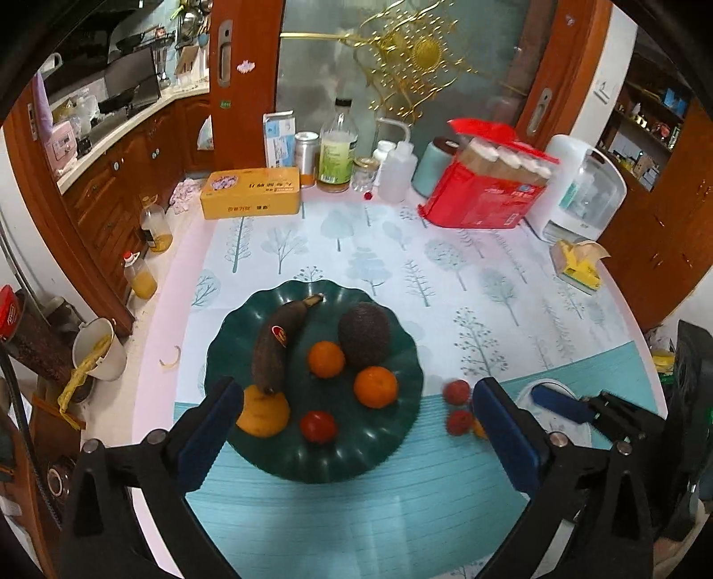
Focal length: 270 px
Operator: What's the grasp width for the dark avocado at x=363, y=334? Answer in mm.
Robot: 58 mm
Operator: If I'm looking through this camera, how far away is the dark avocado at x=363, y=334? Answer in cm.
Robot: 28.3 cm
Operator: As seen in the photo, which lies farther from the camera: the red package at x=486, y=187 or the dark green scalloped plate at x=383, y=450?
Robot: the red package
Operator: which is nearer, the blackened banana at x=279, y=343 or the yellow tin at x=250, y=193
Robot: the blackened banana
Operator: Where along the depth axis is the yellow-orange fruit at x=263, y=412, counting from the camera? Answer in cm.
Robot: 22.1 cm
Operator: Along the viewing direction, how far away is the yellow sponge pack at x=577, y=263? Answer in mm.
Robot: 472 mm
